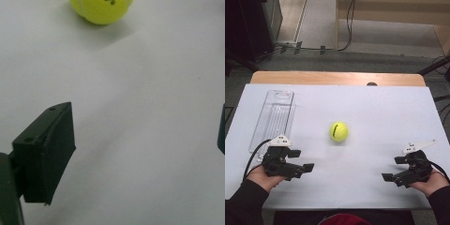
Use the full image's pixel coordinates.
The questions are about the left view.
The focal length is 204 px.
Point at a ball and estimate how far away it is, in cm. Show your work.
Location: (100, 9)
Opposite edges: (76, 12), (126, 12)
Apparent span = 126 - 76 = 50 px
Physical span ~ 4.8 cm
Depth = focal length * physical span / apparent span = 204 * 4.8 / 50 = 19.6 cm
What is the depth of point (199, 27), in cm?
27.5
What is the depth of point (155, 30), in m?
0.242
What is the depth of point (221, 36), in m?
0.284
